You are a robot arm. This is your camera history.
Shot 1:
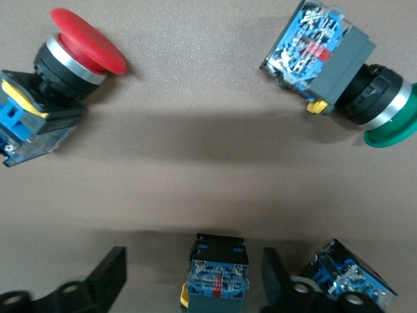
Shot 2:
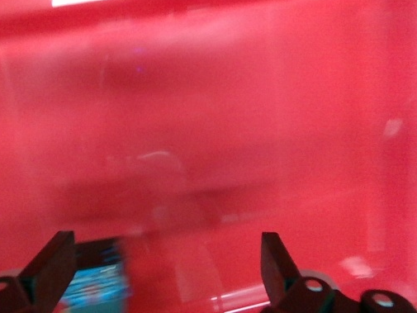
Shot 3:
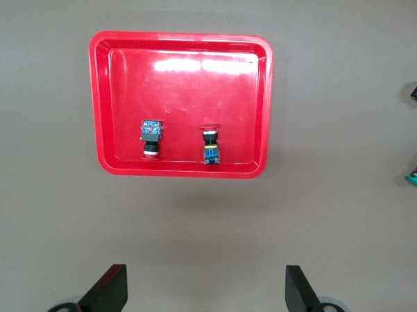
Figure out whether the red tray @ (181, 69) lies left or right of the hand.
left
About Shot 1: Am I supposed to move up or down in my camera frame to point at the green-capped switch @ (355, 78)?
up
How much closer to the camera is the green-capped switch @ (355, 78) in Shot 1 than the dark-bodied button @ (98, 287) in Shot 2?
64 mm
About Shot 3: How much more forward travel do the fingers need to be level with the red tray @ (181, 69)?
around 367 mm
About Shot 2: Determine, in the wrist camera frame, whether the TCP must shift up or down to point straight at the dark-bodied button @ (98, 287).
down
